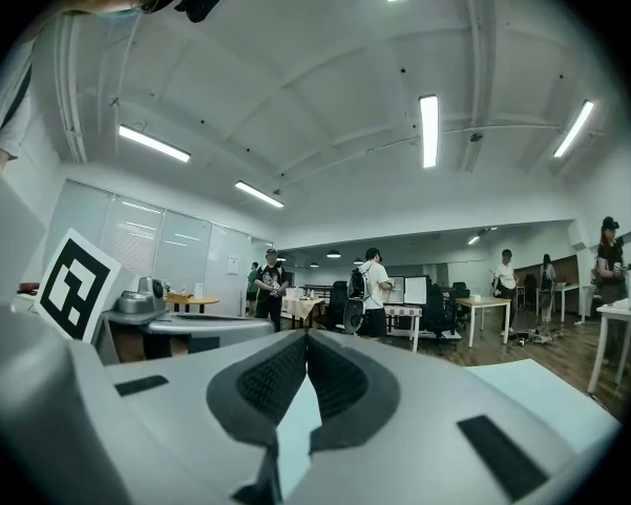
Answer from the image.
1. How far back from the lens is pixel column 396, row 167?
roughly 309.1 centimetres
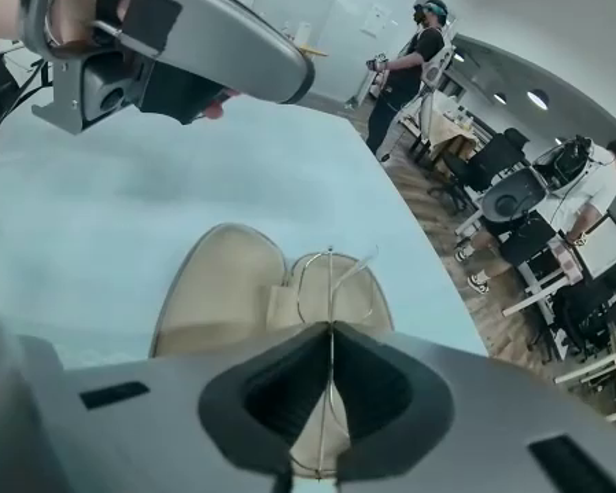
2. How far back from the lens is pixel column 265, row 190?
roughly 25.8 centimetres
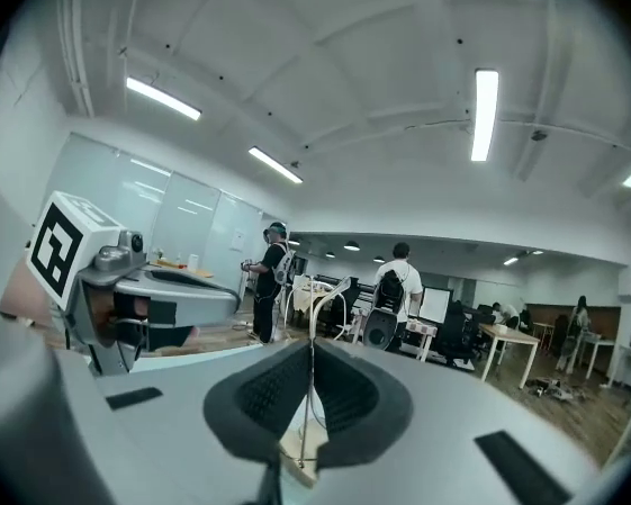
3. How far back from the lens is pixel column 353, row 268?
roughly 622.7 centimetres
